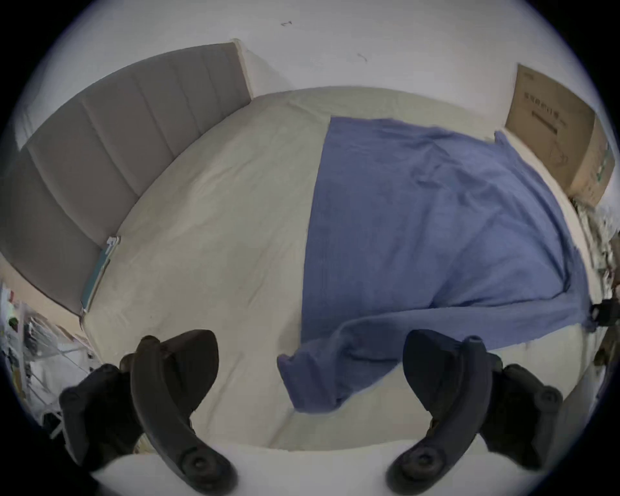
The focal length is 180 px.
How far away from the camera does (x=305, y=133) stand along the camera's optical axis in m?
0.318

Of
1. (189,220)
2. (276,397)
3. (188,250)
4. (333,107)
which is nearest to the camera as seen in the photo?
(276,397)

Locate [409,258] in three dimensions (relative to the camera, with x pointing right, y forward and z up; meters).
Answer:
(0.092, 0.154, -0.009)

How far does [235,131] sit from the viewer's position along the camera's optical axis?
15.70 inches

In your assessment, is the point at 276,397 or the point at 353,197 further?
the point at 353,197

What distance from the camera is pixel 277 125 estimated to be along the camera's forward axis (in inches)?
14.48

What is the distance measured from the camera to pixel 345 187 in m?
0.212

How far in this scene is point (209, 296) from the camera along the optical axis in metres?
0.156

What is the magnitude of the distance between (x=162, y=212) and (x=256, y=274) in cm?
23.8

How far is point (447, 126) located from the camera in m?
0.337

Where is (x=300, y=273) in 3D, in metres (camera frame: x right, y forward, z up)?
(-0.009, 0.160, -0.022)

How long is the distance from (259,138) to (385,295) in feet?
1.237

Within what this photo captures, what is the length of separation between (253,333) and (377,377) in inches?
3.97

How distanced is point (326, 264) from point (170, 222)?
24.3cm

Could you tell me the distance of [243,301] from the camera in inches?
5.95

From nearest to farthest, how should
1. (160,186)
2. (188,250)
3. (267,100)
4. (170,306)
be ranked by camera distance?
1. (170,306)
2. (188,250)
3. (160,186)
4. (267,100)

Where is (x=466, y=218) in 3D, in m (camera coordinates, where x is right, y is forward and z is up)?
(0.189, 0.168, 0.037)

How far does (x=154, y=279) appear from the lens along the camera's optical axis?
171 millimetres

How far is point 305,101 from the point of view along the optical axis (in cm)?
49.4

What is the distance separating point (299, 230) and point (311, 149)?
17.1 cm

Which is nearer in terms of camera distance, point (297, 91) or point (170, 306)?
point (170, 306)

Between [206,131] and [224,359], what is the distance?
27.18 inches

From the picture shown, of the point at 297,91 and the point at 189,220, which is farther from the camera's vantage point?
the point at 297,91
